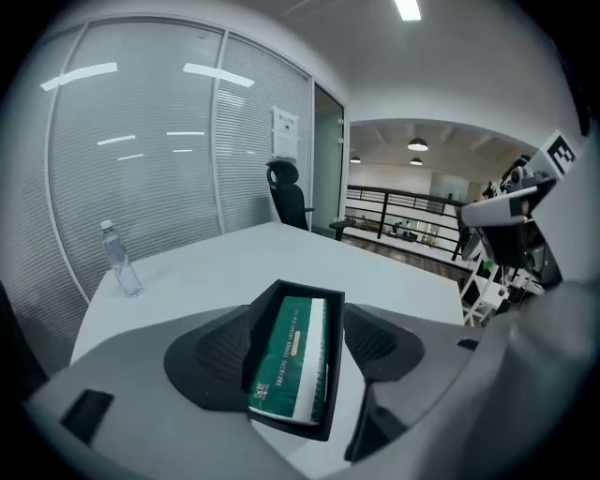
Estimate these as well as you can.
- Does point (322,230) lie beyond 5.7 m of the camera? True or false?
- False.
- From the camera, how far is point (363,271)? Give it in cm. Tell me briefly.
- The camera sees point (363,271) at a depth of 43.4 cm.
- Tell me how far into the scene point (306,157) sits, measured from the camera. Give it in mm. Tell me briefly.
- Point (306,157) has a depth from the camera of 1432 mm.
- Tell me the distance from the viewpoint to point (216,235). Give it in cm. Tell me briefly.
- From where the picture was taken, point (216,235) is about 94.1 cm away.
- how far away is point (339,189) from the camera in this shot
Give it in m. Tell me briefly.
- The z-distance from the camera to point (339,189) is 2.271 m.
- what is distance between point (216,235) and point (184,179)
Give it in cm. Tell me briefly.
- The direct distance between point (216,235) and point (184,179) works out to 43.7 cm.
